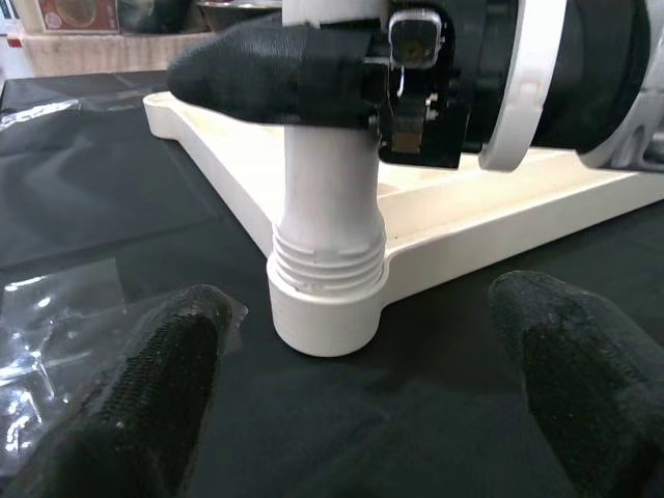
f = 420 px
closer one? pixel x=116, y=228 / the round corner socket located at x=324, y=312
The round corner socket located at x=324, y=312, it seems.
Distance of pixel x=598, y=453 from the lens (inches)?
It's 2.6 inches away.
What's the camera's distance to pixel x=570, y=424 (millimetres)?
Around 72 millimetres.
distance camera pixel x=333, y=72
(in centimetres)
It's roughly 11.1 centimetres from the lens.
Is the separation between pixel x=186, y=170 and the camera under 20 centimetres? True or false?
False
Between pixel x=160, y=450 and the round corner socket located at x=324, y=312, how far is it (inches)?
Estimated: 4.8 inches.
